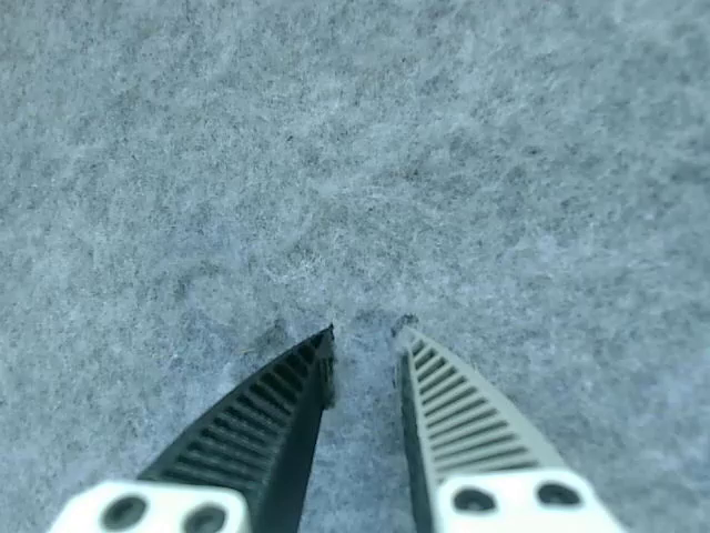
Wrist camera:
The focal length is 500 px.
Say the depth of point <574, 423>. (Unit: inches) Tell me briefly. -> It's roughly 4.4 inches from the lens.
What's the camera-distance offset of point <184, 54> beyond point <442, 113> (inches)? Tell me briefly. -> Just about 1.3 inches.
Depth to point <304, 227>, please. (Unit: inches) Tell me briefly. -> About 5.5 inches.
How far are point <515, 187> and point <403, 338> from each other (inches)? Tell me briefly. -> That's roughly 1.8 inches.
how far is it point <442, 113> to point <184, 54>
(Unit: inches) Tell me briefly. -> Approximately 3.4 inches.
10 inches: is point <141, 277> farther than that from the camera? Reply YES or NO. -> NO.
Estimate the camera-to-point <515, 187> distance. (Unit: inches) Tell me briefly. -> 4.6 inches or so.
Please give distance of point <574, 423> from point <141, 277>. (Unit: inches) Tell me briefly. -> Somewhere around 5.2 inches.
